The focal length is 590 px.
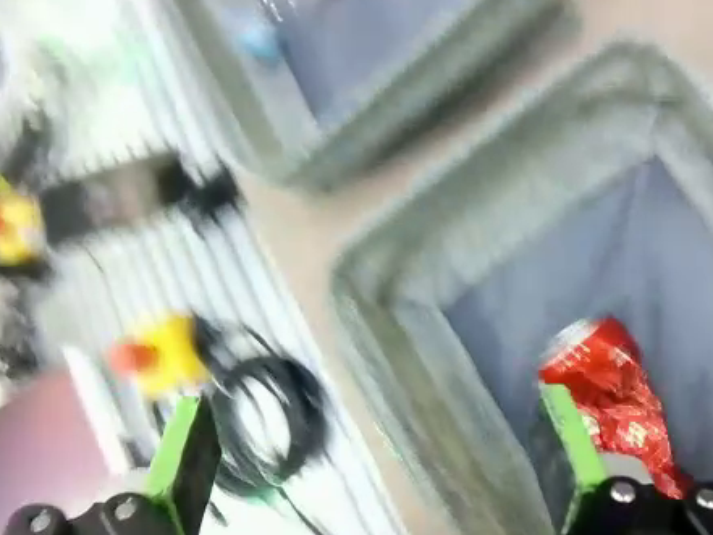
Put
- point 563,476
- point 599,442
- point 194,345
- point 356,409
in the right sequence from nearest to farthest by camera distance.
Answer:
point 563,476, point 599,442, point 356,409, point 194,345

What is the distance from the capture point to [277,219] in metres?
0.432

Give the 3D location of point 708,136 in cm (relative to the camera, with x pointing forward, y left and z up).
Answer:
(25.5, -17.9, 6.6)

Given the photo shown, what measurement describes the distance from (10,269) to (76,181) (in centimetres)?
25.8

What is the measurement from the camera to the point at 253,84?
42.3 cm

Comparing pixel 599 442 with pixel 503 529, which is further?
pixel 503 529

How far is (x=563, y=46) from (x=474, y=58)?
0.077m

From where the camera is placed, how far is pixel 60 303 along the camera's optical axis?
78.1cm

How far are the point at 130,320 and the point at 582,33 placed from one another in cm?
61.0

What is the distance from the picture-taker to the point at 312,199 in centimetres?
41.8

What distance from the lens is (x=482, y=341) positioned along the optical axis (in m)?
0.346

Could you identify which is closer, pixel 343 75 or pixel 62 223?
pixel 343 75

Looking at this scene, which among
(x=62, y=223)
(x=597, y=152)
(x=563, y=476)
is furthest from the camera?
(x=62, y=223)

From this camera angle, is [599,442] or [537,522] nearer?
[599,442]

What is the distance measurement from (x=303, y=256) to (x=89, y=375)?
16.79 inches

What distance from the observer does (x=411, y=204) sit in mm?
300

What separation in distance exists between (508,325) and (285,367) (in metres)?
0.292

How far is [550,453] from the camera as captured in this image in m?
0.122

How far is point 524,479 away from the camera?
325 millimetres

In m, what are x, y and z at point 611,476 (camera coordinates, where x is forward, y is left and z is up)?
(0.103, -0.050, -0.041)

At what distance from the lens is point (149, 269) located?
69.2cm

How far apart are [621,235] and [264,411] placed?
1.320ft

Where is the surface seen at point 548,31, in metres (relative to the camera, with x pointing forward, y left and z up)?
(0.335, -0.121, 0.148)
